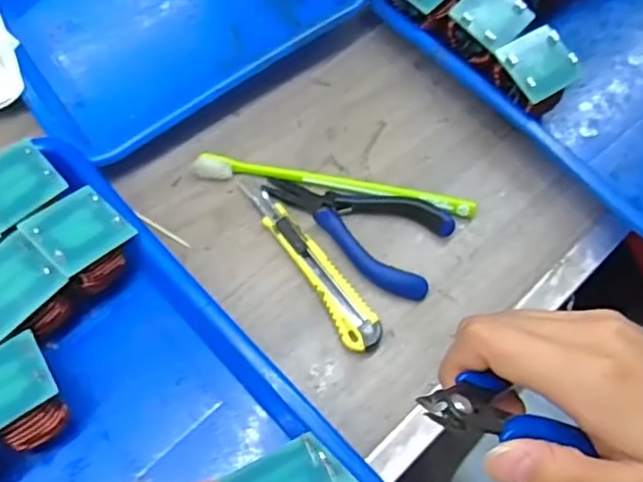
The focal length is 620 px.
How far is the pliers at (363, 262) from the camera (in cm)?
40.1
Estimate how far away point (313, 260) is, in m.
0.390
